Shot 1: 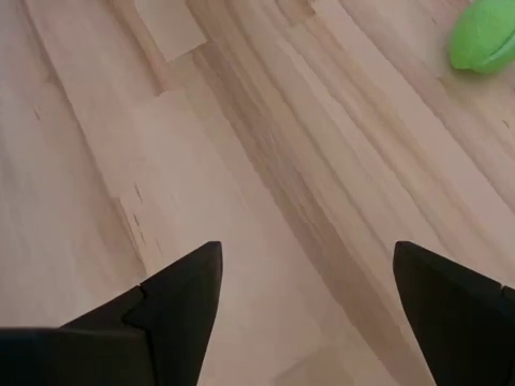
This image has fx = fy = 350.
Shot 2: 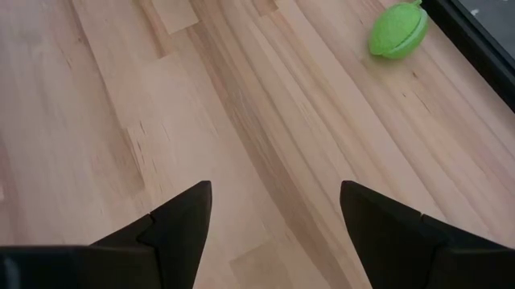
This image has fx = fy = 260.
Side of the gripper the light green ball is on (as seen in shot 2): right
